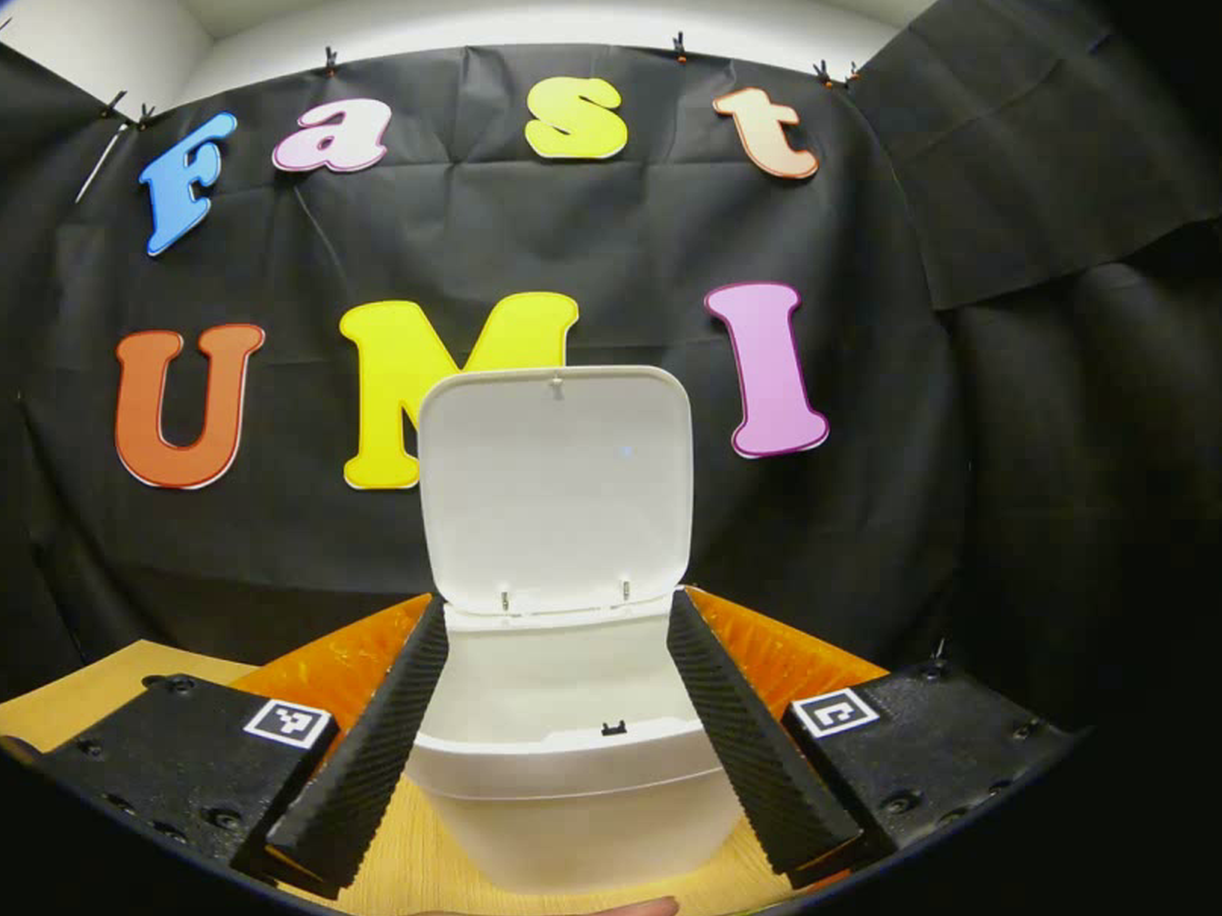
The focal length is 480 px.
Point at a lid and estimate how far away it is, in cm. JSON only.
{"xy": [554, 444], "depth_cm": 30.3}
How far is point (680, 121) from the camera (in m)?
0.738
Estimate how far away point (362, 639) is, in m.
0.112
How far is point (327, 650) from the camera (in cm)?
10.1
